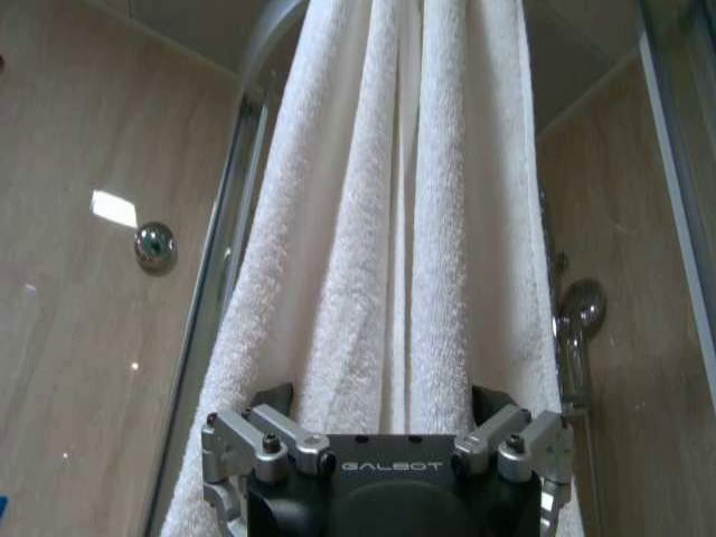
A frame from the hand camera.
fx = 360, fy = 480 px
(1) depth from camera for the spot at pixel (x=675, y=84)
A rough figure will do. Don't use digits.
Solution: thirty-nine centimetres
(2) Work out how far the spot at pixel (x=564, y=176) is from the spot at pixel (x=19, y=139). A rough figure will do. Don't use digits.
Solution: one hundred thirty-four centimetres
(3) What is the distance between the camera and the spot at pixel (x=19, y=139)? A rough figure will do. Don't use digits.
Solution: eighty-four centimetres
